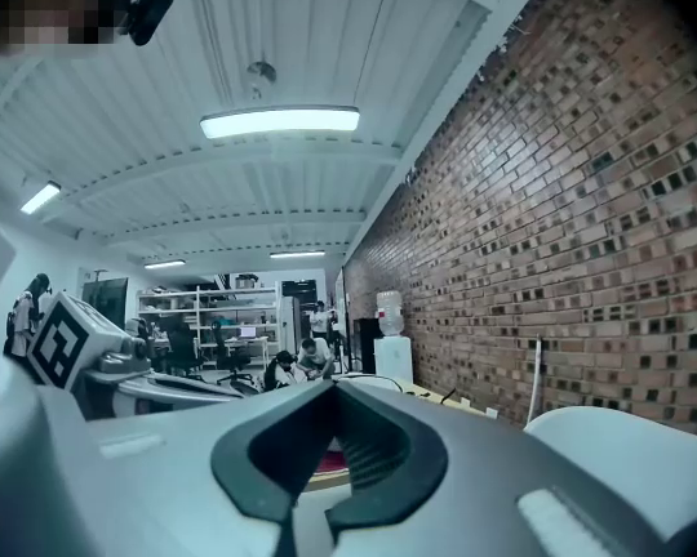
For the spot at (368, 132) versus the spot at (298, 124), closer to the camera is the spot at (298, 124).
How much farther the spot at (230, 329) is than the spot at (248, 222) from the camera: 0.75 m.
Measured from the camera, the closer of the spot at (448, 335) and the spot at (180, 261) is the spot at (448, 335).
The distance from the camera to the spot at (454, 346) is 1.31 m.
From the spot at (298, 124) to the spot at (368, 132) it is 0.91 m.
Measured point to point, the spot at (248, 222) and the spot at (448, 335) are 3.30 m apart.
